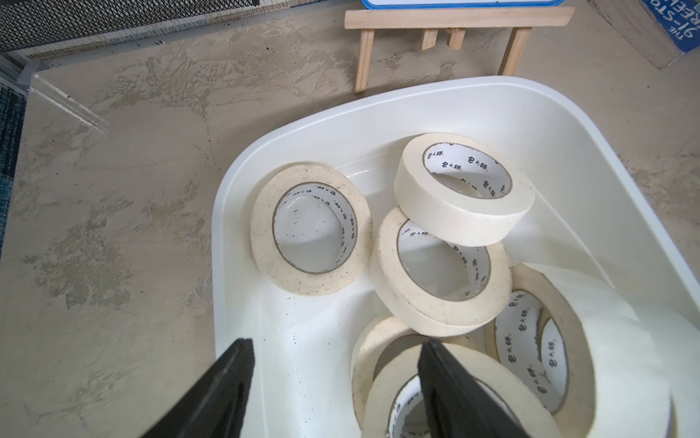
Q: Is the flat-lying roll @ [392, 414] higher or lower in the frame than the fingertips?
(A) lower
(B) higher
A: (A)
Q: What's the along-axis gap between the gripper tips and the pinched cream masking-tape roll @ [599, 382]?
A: 0.6 inches
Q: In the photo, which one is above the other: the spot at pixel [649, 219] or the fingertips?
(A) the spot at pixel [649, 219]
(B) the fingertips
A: (A)
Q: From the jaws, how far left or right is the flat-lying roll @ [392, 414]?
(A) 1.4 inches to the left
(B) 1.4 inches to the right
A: (B)
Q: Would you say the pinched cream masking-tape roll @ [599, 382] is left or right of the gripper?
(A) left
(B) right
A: (B)
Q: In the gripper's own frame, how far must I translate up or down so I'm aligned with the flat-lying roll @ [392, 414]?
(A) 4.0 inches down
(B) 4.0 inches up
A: (A)
